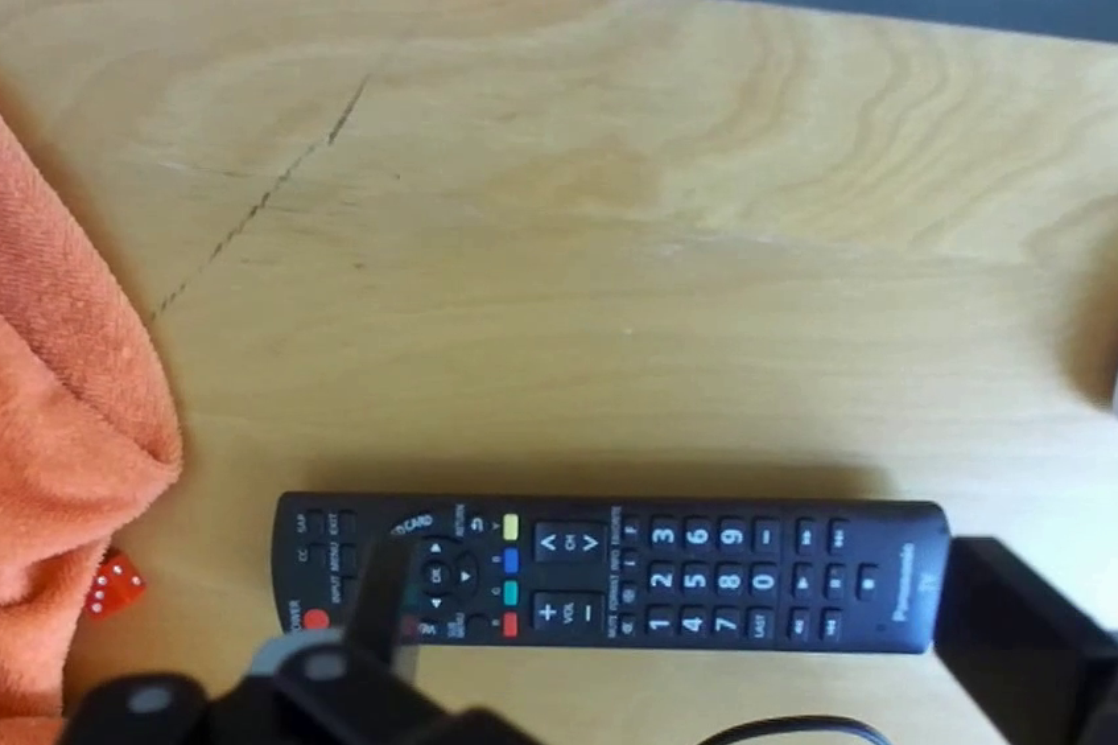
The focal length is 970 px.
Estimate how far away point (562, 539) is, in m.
0.302
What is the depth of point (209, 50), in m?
0.297
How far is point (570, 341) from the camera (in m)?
0.314
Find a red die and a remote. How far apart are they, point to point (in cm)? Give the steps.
Red die: pixel (118, 584), depth ≈ 33.0 cm
Remote: pixel (617, 573), depth ≈ 30.4 cm
Offset in the image plane ≈ 16.7 cm
Depth offset = 33.0 - 30.4 = 2.6 cm
Total distance = √(offset in the image plane² + depth offset²) = √(16.7² + 2.6²) = 16.9 cm
